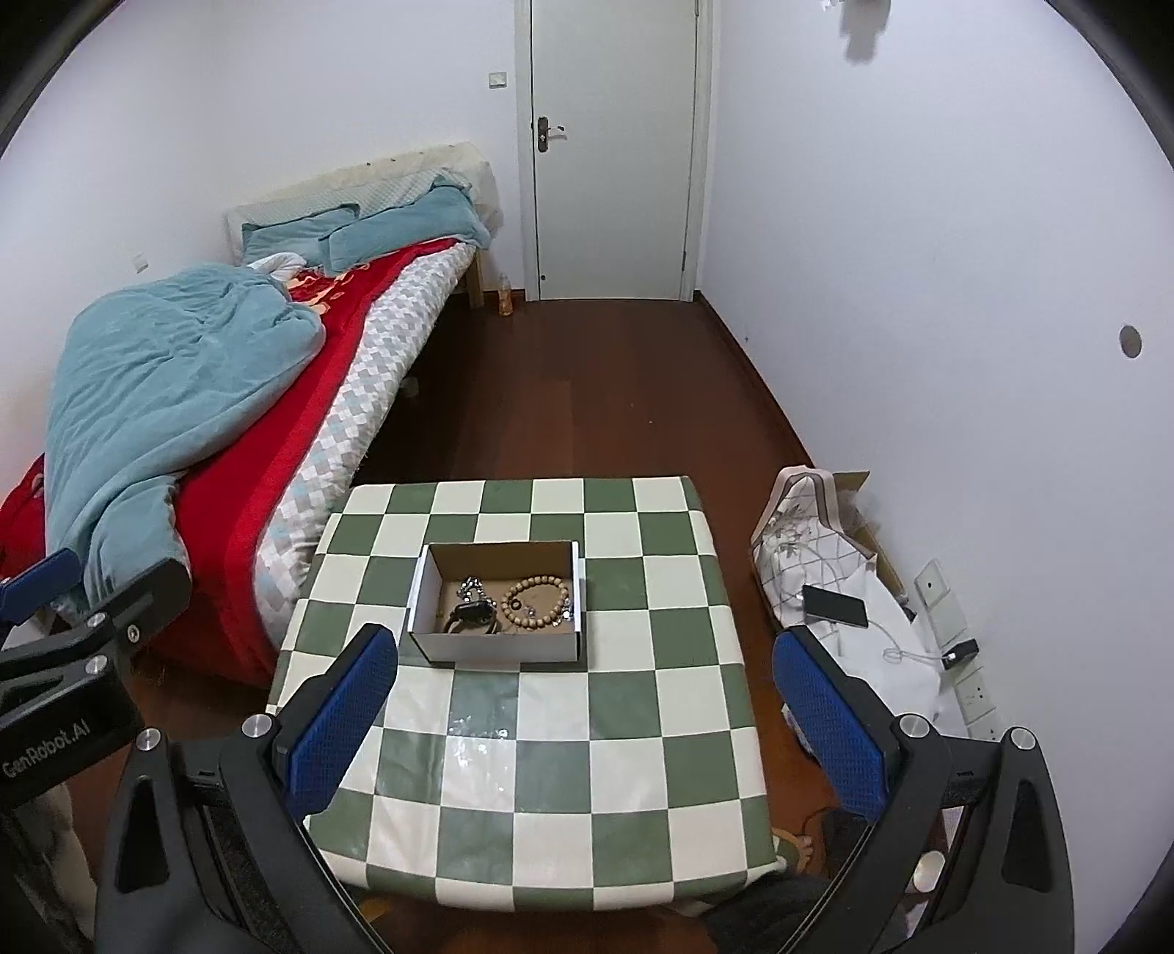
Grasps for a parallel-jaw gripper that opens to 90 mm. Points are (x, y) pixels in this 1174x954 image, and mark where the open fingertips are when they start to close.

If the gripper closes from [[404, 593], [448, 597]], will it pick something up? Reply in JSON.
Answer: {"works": true}

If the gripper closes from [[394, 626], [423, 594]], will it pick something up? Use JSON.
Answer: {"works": false, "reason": "finger_hits_object"}

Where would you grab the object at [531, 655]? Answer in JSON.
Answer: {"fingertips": [[453, 667], [482, 630]]}

